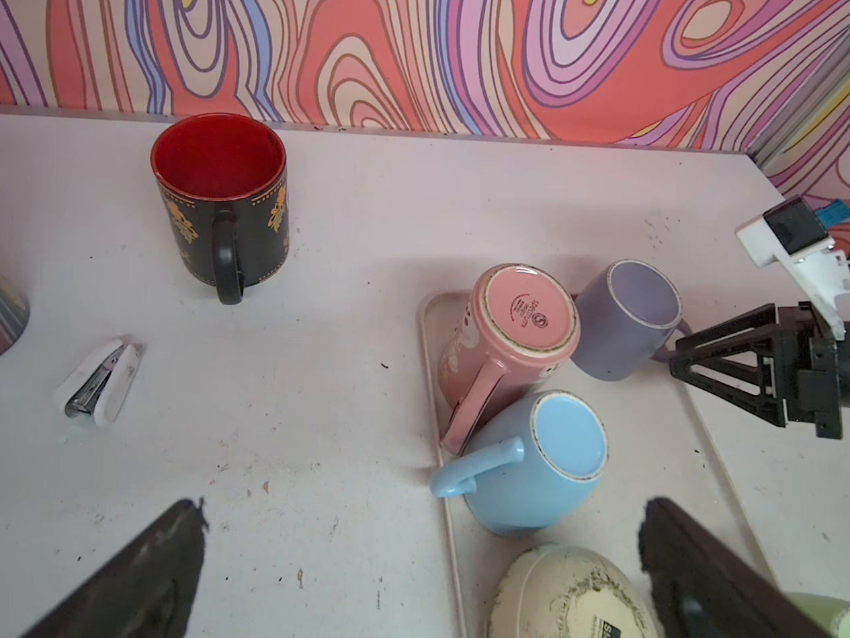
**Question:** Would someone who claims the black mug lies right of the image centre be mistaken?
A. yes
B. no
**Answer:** A

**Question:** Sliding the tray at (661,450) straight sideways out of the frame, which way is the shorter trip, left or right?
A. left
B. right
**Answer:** B

